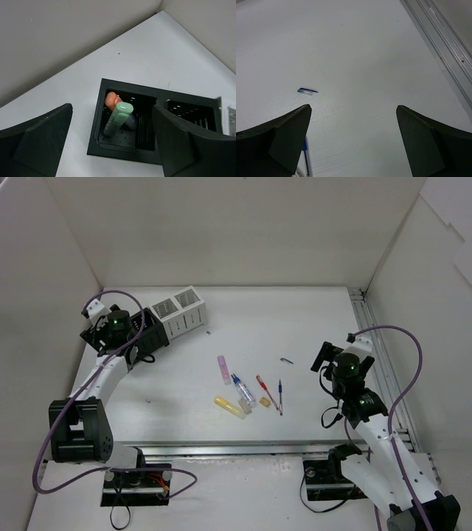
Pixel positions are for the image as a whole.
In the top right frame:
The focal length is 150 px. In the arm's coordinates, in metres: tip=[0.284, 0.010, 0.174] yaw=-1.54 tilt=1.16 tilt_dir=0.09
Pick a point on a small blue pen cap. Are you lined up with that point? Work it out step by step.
Small blue pen cap: at (308, 91)
Spot straight below the gripper: (364, 121)
Offset right in the image ~ -0.136 m
Offset up in the image ~ 0.074 m
Image right, in the arm's axes = (cos(yaw), sin(yaw)) = (cos(-1.54), sin(-1.54)) = (0.031, -1.000)
Image up, in the arm's axes = (-sin(yaw), cos(yaw)) = (1.000, 0.031)
Move = offset right * image right + offset up * image up = -0.136 * (0.031, -1.000) + 0.074 * (1.000, 0.031) = (0.070, 0.138) m
New position = tip + move = (0.284, 0.010) + (0.070, 0.138) = (0.354, 0.148) m
Length of the move = sqrt(0.070**2 + 0.138**2) = 0.155 m
Lined up (within 0.02 m)? 0.155 >= 0.02, so no
